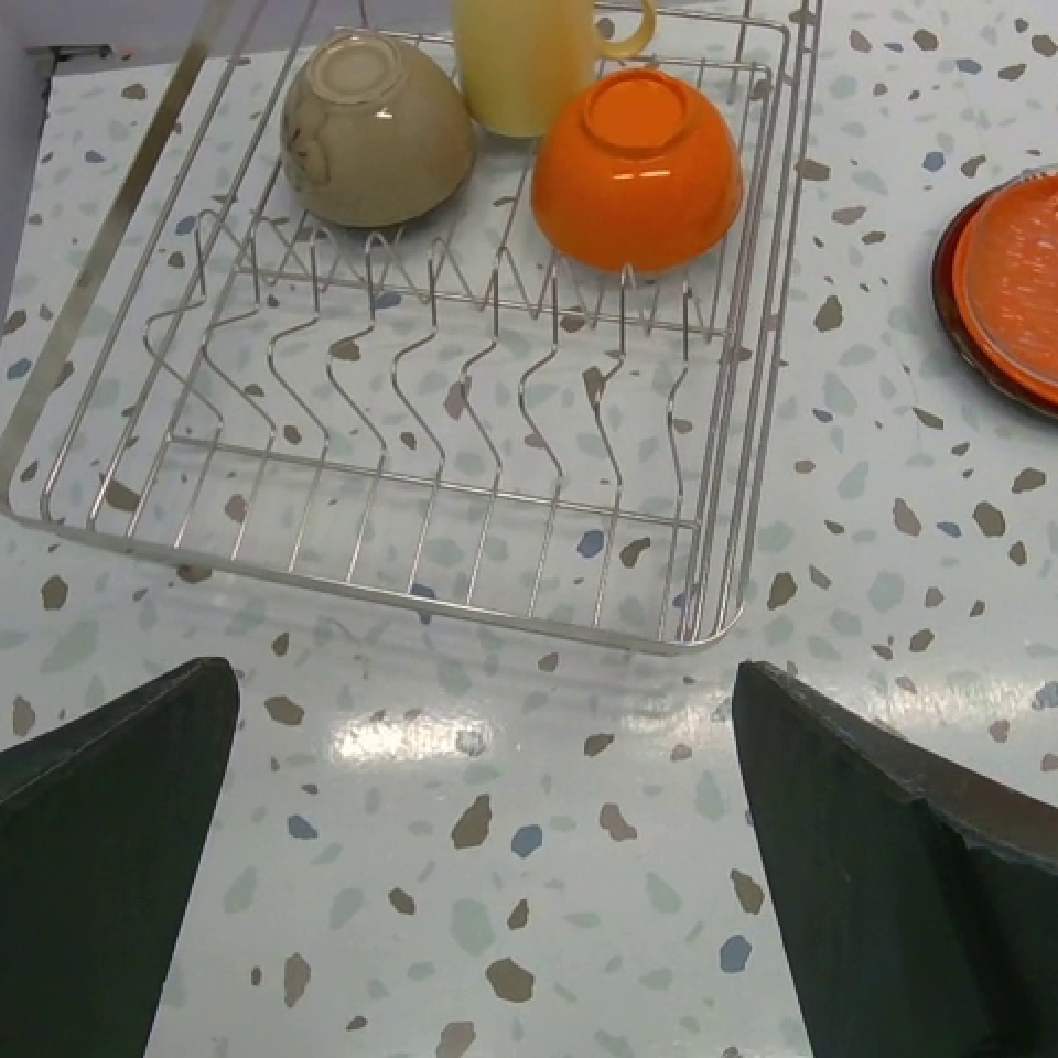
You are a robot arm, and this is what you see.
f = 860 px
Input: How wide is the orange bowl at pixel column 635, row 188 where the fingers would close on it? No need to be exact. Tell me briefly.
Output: Edge to edge, the orange bowl at pixel column 635, row 188 spans 0.11 m.
